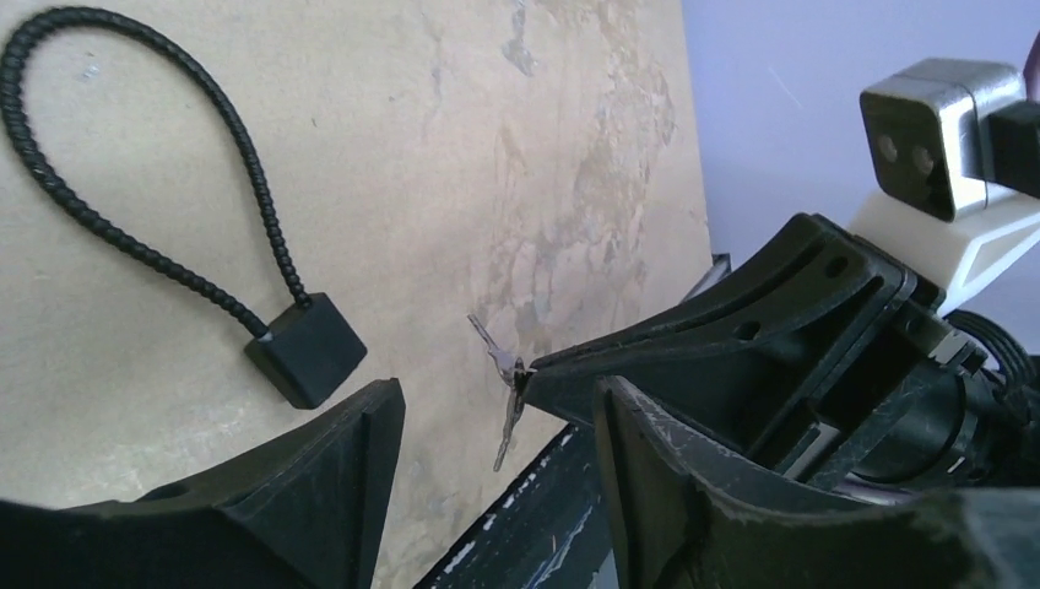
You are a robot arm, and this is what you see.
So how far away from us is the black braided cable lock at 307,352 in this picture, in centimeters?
18.9
